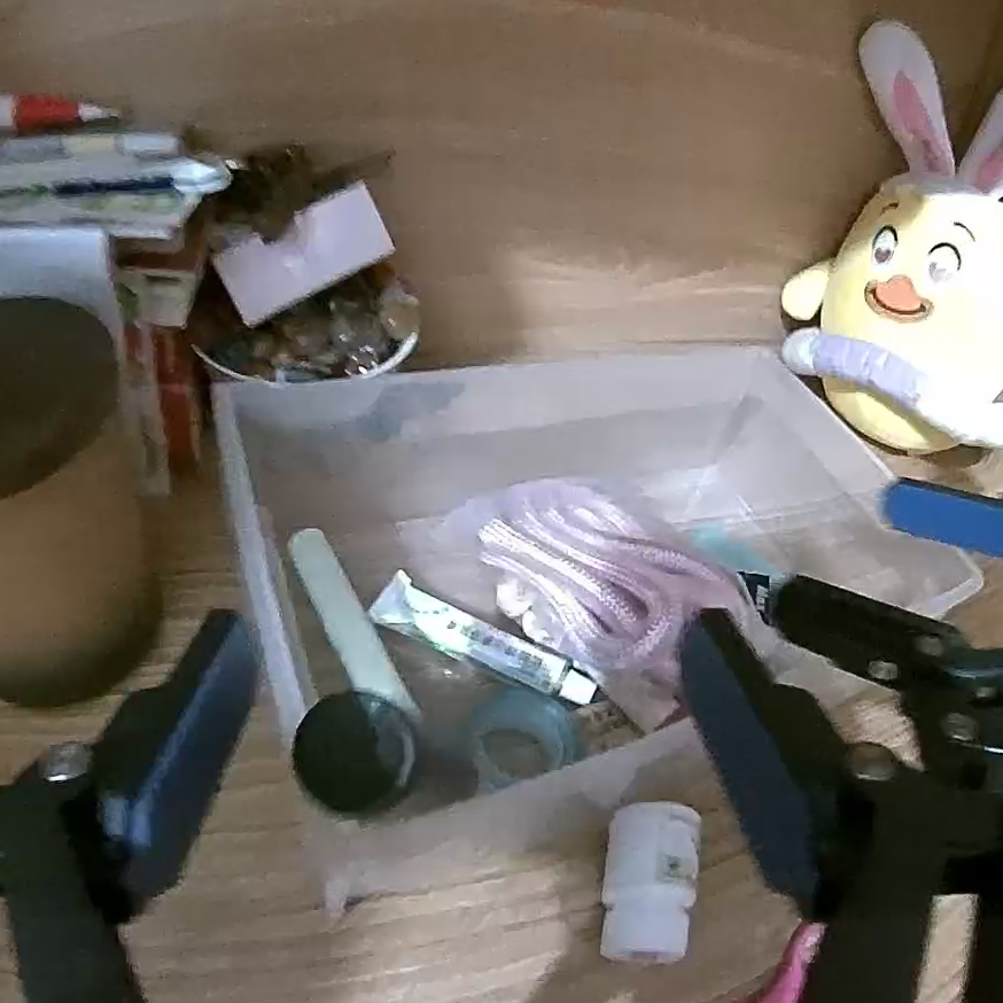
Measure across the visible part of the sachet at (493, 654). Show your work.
True size ≈ 8.6 cm
Opposite edges: (380, 593), (589, 705)
Size in pixels = √((589 - 380)² + (705 - 593)²) = 237 px
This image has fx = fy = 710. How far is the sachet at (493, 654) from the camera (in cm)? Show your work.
Distance = focal length × true size / size in pixels = 710 × 8.6 / 237 = 25.8 cm
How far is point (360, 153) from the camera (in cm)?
33.0
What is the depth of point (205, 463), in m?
0.311
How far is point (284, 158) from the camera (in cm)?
28.0
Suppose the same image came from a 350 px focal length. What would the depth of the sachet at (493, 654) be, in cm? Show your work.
Distance = focal length × true size / size in pixels = 350 × 8.6 / 237 = 12.7 cm
